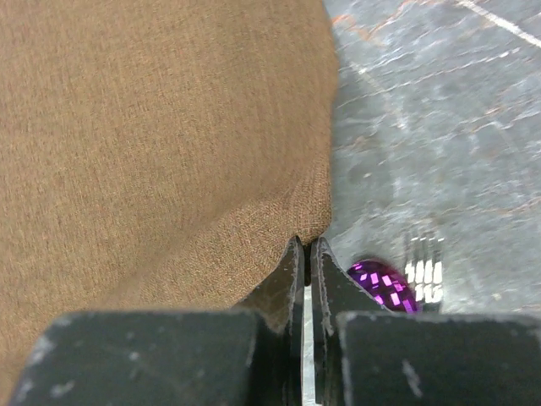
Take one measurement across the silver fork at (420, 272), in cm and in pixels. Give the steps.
Physical size ~ 2.3 cm
Endpoints: (405, 273), (442, 272)
Apparent size = sqrt((442 - 405)**2 + (273 - 272)**2) = 37 px
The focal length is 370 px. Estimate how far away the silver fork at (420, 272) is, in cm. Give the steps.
Depth = focal length * physical size / apparent size = 370 * 2.3 / 37 = 23.0 cm
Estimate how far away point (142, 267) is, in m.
0.248
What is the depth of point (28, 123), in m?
0.262
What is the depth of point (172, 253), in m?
0.245
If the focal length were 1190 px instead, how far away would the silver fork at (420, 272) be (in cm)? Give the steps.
Depth = focal length * physical size / apparent size = 1190 * 2.3 / 37 = 74.0 cm
